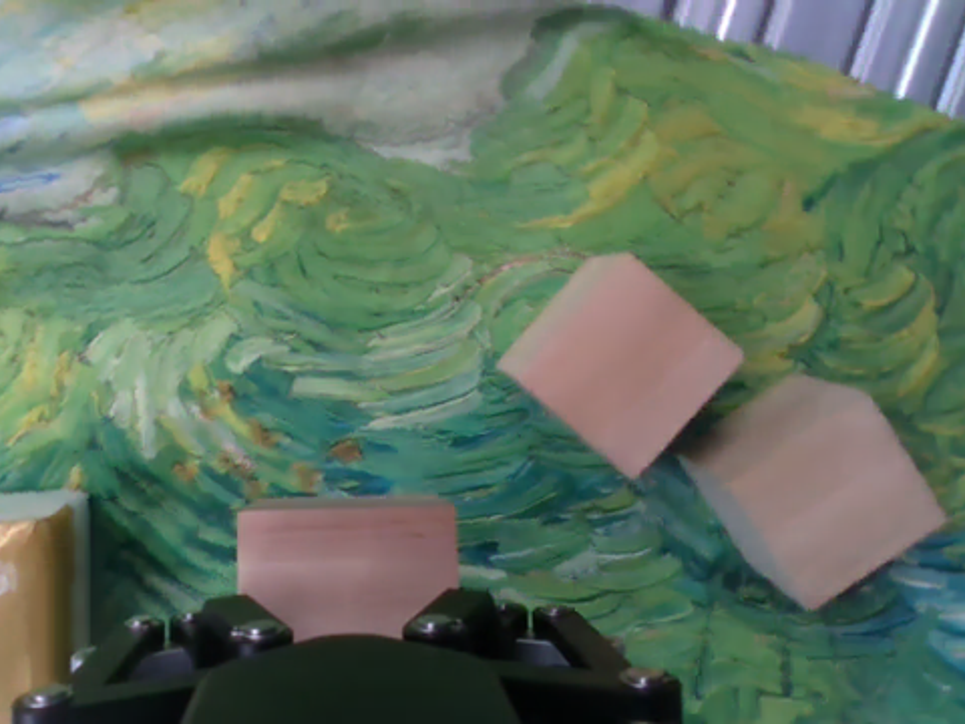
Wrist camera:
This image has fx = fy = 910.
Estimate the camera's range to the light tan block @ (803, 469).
334 mm.
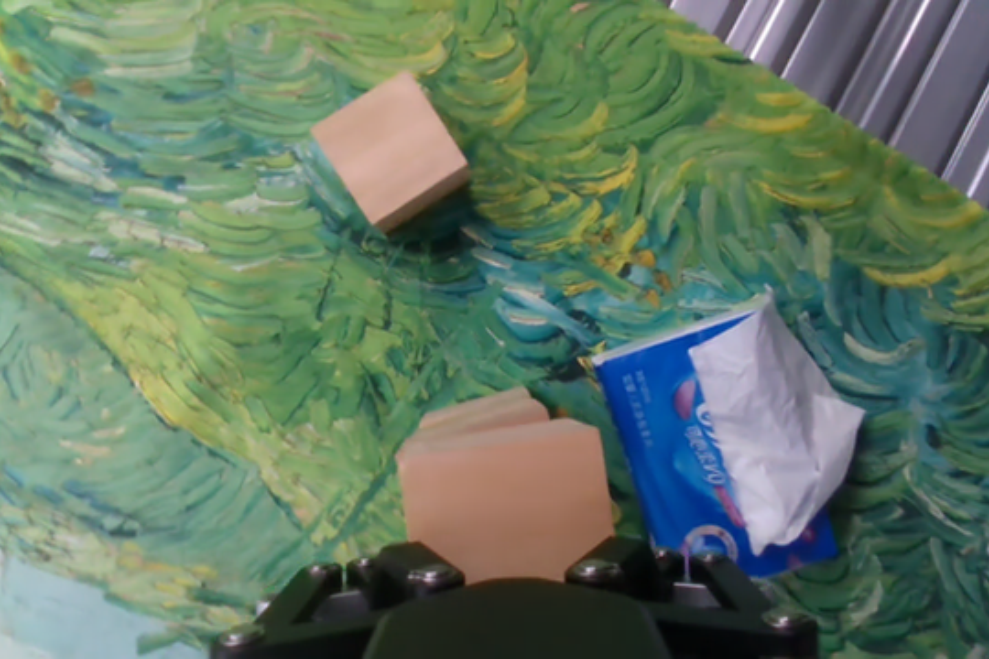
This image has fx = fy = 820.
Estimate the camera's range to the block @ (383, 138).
431 mm.
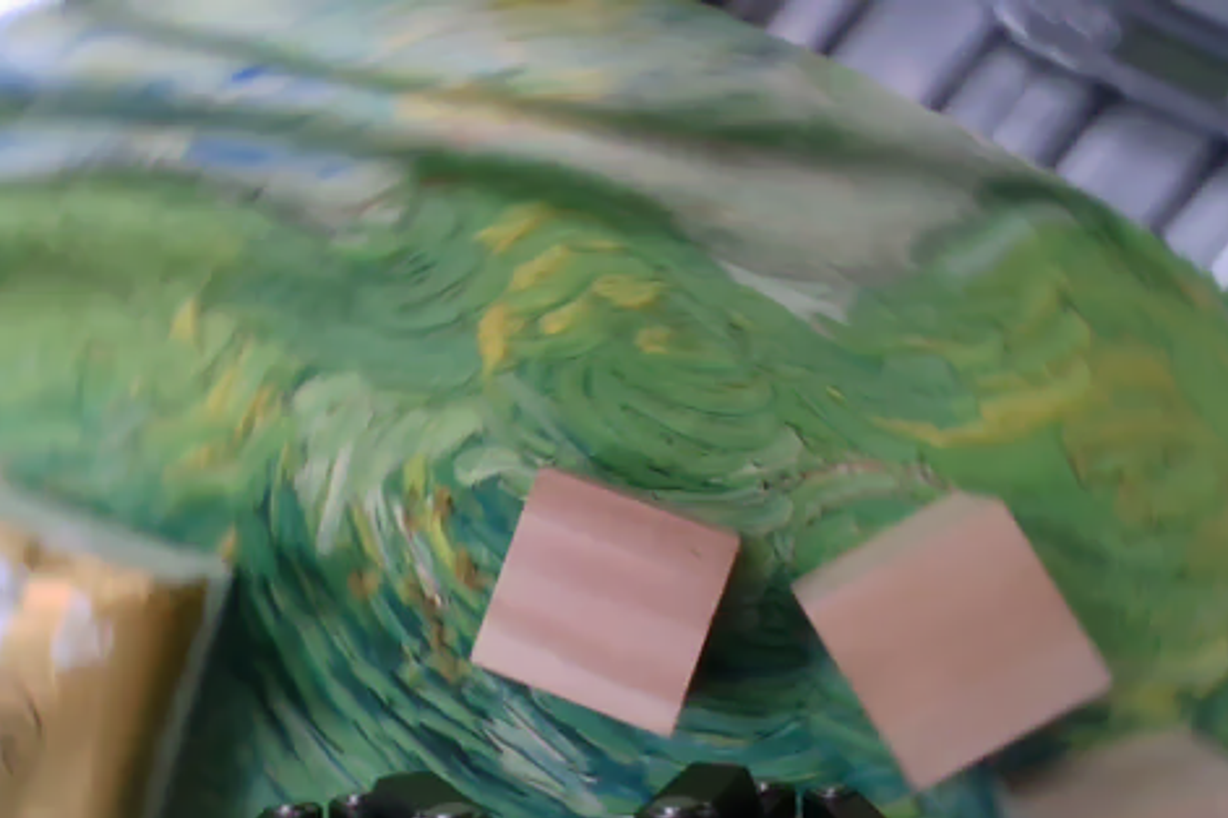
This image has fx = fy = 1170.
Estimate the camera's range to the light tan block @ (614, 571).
328 mm.
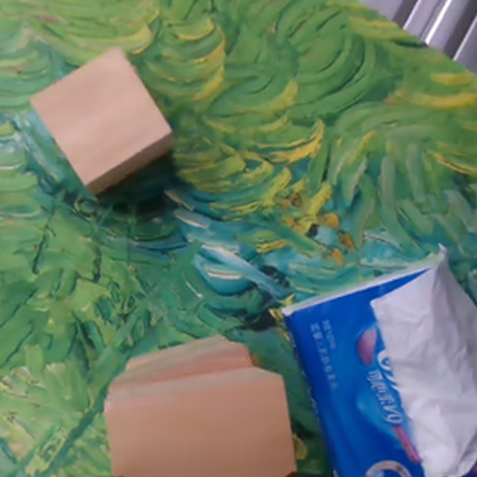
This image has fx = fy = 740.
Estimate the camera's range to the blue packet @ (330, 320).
442 mm.
